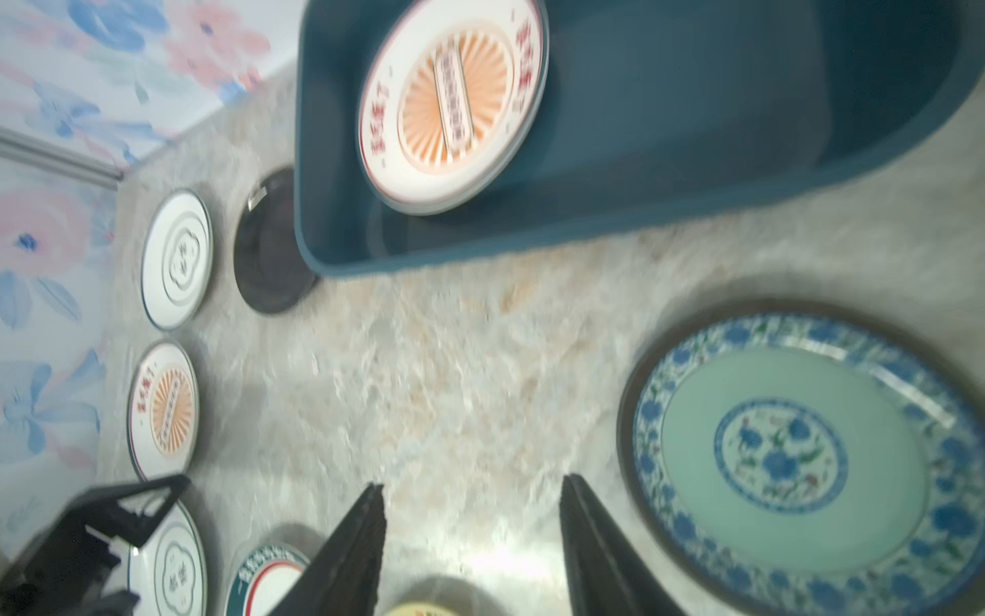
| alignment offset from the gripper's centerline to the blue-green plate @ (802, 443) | 6.9 inches right; 2.1 inches down |
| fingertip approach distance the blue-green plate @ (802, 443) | 2.9 inches |
